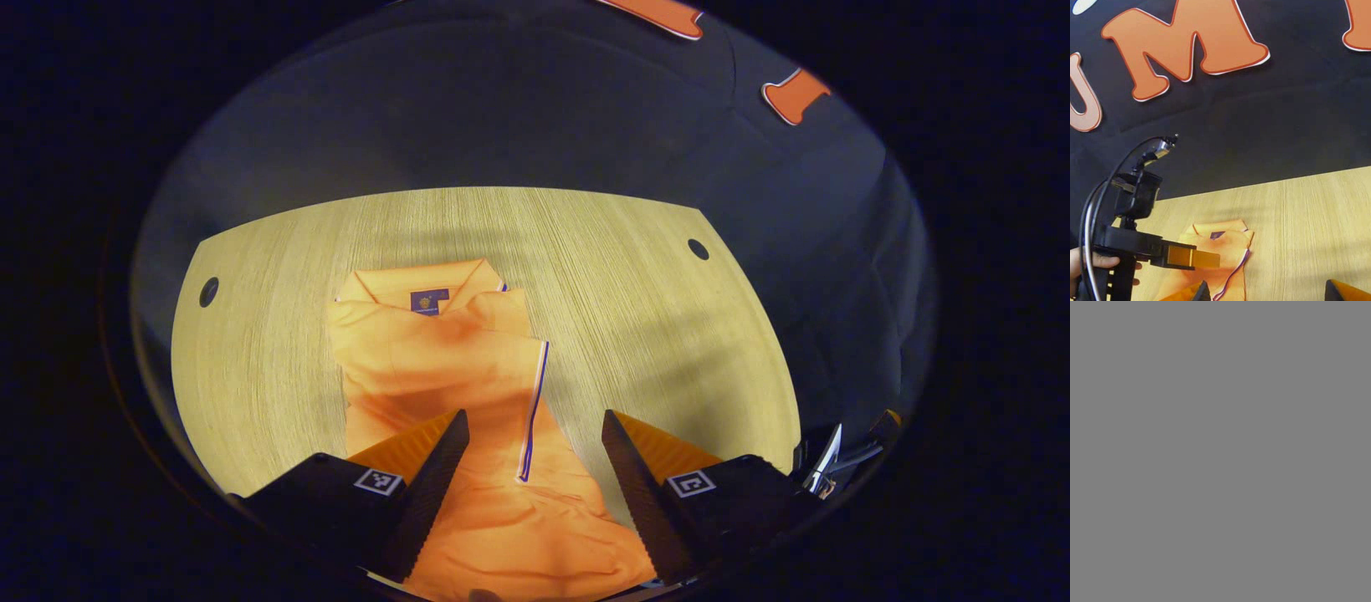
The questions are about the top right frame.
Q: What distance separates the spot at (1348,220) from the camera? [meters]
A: Approximately 0.405 m.
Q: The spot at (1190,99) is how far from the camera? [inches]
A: Approximately 21.6 in.
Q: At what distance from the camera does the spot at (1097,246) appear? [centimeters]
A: Approximately 20.8 cm.
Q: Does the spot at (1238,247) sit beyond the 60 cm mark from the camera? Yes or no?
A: No.
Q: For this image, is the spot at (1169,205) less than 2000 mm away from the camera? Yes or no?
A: Yes.
